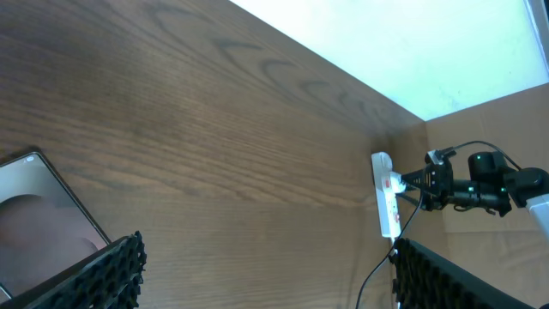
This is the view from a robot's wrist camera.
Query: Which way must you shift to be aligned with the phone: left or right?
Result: left
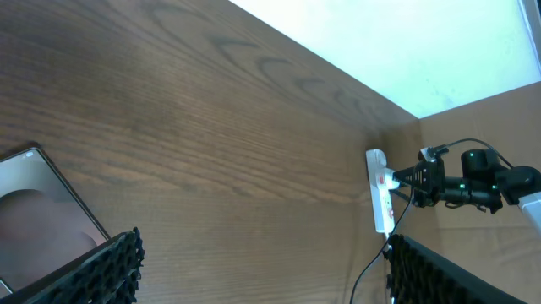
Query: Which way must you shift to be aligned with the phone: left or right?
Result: left
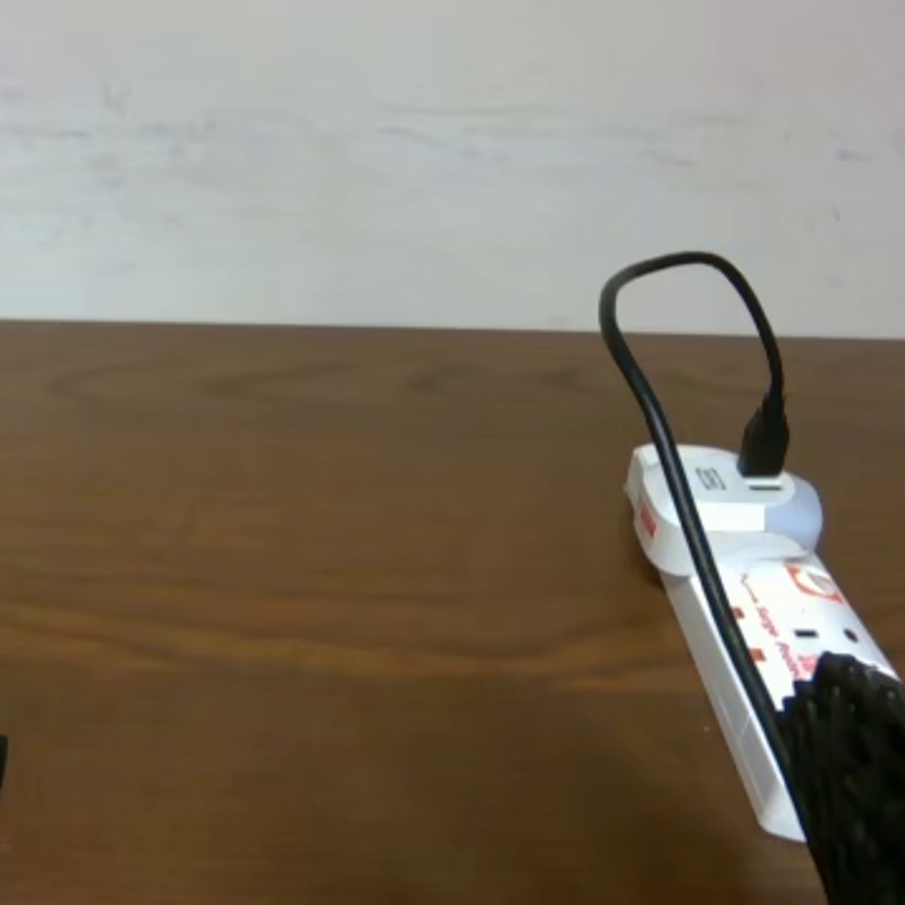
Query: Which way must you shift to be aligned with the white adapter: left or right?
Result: right
